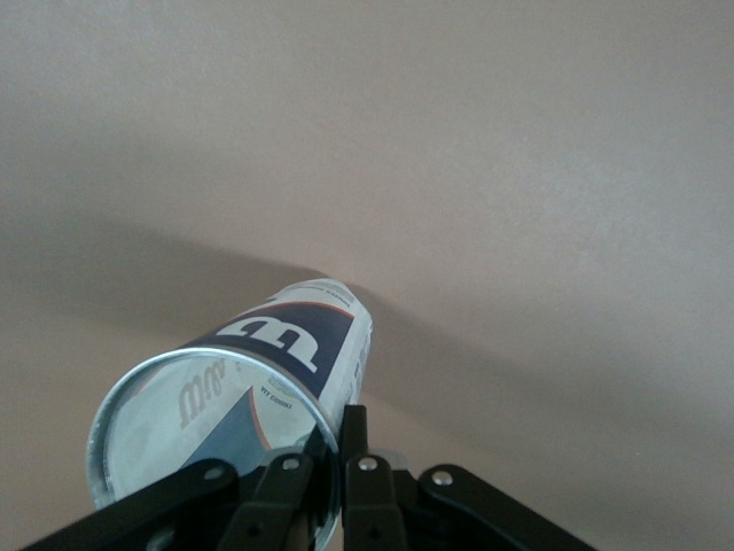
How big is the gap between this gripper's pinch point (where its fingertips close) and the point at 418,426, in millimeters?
217

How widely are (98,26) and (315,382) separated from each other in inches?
11.85

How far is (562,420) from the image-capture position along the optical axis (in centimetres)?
37.1

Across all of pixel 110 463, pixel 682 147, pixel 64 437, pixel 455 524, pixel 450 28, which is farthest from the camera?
pixel 64 437

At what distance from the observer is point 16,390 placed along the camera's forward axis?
13.70 inches

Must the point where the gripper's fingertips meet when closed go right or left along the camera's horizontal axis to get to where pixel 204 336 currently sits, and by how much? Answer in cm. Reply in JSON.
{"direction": "left", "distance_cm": 4.8}

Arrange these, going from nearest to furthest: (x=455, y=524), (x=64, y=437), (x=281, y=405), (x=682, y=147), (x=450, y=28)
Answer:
(x=455, y=524) < (x=281, y=405) < (x=450, y=28) < (x=682, y=147) < (x=64, y=437)

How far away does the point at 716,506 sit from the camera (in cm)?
39.6

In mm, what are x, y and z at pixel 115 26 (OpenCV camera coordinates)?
(-170, -169, 294)

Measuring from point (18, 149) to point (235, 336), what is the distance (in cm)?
27.7

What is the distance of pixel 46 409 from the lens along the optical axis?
13.86 inches

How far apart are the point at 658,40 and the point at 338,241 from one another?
265 mm

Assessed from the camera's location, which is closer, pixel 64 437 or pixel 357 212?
pixel 357 212

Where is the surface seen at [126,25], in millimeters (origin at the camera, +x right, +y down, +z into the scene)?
(-163, -170, 294)

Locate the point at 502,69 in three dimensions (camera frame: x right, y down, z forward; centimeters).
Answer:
(9.2, -14.7, 30.8)

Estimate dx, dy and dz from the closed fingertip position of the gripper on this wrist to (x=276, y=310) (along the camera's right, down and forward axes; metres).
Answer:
(-0.030, -0.049, 0.027)

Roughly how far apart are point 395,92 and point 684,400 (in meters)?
0.34

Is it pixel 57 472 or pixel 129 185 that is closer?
pixel 129 185

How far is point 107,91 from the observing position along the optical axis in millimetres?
302

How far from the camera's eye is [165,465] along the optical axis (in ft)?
0.51

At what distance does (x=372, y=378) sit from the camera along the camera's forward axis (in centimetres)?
35.6

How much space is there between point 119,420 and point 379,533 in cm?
10.4

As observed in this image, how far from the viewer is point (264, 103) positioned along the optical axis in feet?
1.01

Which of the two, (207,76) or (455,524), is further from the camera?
(207,76)

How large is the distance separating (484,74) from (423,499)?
0.949 feet

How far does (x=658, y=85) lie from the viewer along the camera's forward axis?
31.4 cm

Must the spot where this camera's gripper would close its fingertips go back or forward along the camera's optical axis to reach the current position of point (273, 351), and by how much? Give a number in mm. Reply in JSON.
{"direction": "back", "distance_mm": 19}
